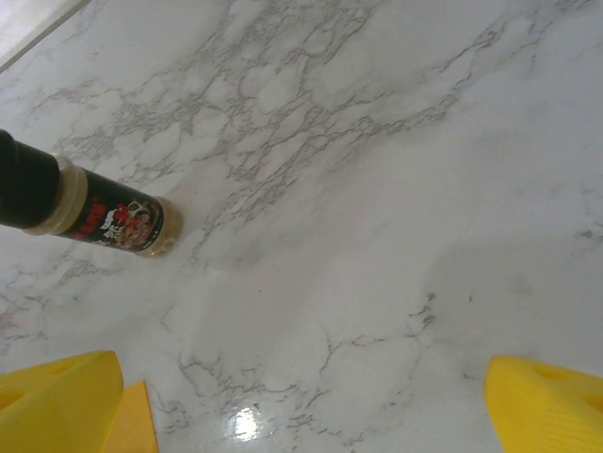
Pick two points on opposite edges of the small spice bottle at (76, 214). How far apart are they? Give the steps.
True size ≈ 3.4 cm
Edges: (67, 237), (93, 173)
Apparent size = √((93 − 67)² + (237 − 173)²) = 69 px
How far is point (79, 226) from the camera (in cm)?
18.1
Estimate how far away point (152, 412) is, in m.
0.21
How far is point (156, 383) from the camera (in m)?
0.22
